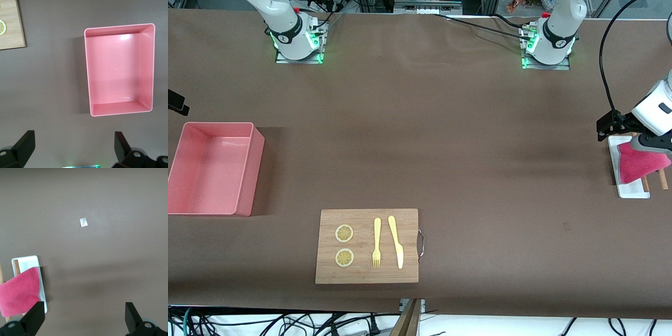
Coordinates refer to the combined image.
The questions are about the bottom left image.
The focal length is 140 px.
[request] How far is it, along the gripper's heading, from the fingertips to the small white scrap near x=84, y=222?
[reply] Approx. 37.6 centimetres.
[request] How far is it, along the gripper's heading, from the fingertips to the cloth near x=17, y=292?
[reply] Approx. 26.6 centimetres.
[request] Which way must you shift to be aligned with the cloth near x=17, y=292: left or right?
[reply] Left.
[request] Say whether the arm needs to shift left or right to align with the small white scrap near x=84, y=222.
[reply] Left.
